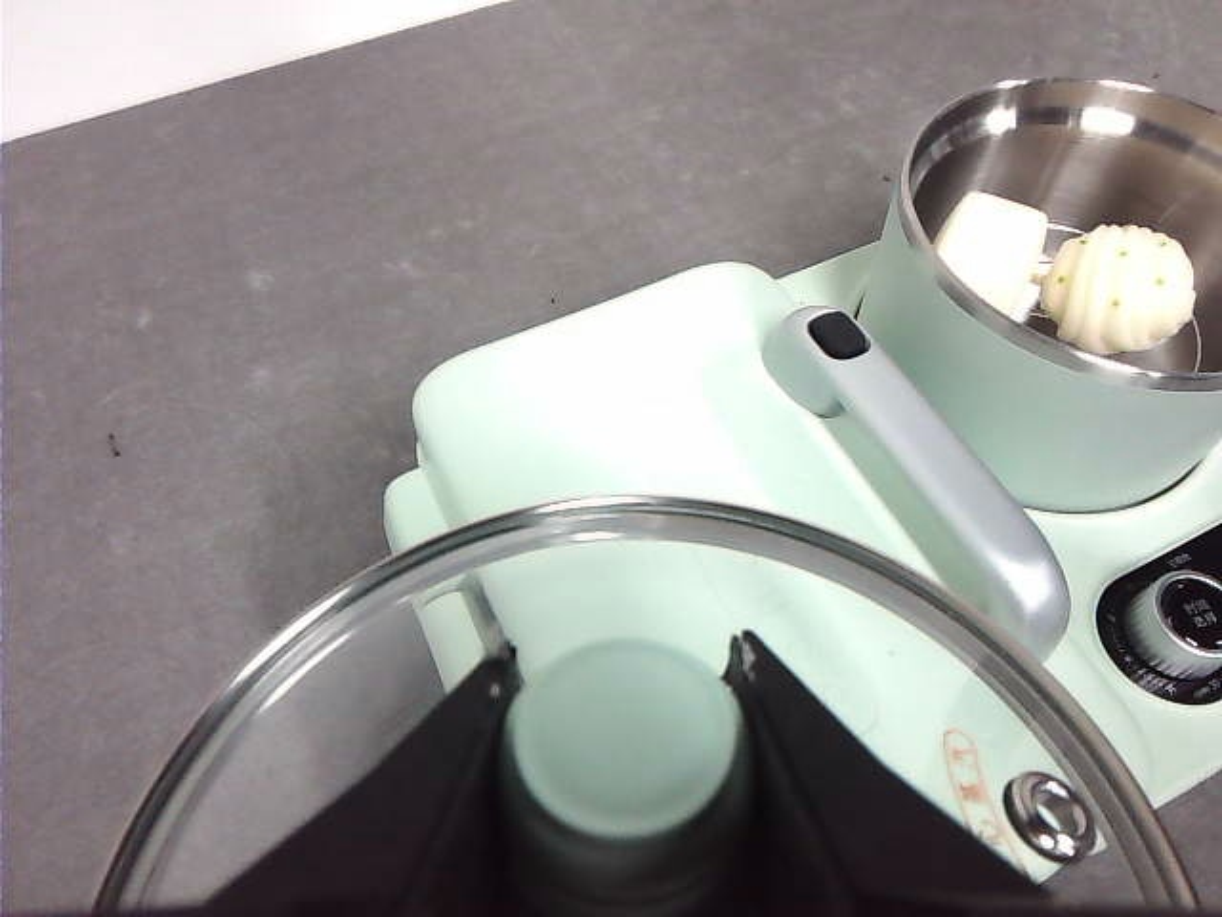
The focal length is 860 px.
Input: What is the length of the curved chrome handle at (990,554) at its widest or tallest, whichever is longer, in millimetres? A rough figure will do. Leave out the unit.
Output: 138
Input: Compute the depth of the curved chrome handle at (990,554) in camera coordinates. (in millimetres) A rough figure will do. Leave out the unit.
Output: 257
